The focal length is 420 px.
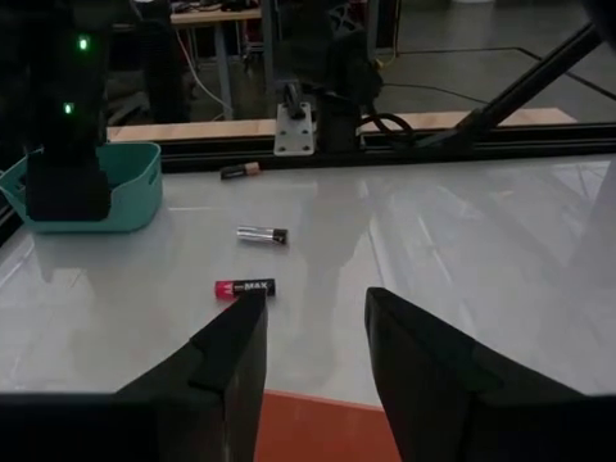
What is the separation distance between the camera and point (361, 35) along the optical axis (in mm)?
452

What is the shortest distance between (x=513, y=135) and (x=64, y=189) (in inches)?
20.50

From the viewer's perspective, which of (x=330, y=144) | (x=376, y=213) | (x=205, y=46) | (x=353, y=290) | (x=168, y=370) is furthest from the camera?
(x=205, y=46)

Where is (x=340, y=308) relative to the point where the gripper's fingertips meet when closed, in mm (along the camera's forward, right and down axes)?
(217, 24, 40)

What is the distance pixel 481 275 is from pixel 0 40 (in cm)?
38.2

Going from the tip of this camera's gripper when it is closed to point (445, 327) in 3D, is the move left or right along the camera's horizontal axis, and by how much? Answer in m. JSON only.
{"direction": "right", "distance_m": 0.025}

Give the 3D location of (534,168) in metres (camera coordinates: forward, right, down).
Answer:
(0.505, 0.263, -0.073)

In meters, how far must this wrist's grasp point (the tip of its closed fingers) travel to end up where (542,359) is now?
0.244

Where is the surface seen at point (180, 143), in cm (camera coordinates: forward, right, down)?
(56.2, -17.7, -12.1)

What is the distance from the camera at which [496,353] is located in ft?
0.236

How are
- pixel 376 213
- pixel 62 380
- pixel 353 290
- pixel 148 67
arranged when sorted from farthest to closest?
pixel 148 67, pixel 376 213, pixel 353 290, pixel 62 380

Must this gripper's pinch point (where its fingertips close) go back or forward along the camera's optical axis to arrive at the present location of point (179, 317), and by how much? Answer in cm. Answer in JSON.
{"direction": "forward", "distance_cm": 21.0}

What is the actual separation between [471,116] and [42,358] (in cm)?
50.7

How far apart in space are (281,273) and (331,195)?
14.1 centimetres

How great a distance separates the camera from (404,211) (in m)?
0.439

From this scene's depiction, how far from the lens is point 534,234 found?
402 millimetres

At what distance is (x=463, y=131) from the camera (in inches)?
20.36

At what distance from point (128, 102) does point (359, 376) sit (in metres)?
3.443

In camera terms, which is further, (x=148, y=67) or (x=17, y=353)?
(x=148, y=67)

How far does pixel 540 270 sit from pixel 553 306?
0.142ft

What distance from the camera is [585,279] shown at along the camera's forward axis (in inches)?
13.85

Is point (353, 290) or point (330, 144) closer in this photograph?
point (353, 290)

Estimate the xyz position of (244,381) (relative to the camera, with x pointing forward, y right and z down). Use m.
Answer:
(0.073, -0.011, 0.027)

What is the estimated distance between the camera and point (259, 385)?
0.090 m

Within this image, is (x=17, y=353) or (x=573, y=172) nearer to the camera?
(x=17, y=353)

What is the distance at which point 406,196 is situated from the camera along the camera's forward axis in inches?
18.15

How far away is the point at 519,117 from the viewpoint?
617mm
